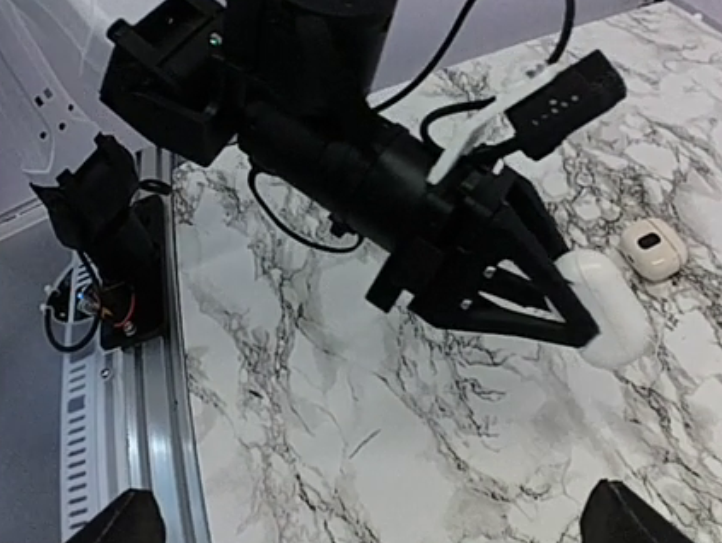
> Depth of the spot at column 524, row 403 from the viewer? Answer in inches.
15.1
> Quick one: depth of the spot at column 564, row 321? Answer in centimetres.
26.9
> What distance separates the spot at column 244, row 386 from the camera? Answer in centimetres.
44.4
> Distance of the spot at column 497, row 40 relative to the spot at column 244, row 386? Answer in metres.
0.564
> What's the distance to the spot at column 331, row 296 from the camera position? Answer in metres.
0.485
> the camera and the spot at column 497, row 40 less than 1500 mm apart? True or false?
true
